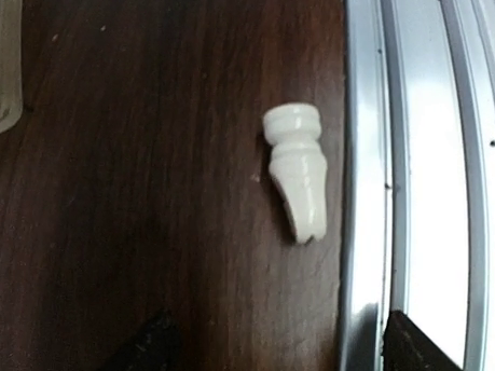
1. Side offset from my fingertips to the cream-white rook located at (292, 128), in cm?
Right: 0.3 centimetres
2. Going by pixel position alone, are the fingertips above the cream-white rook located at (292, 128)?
Nope
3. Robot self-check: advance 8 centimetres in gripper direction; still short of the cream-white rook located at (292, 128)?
Nope
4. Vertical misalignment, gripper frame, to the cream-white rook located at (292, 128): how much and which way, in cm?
Up: 4.5 centimetres
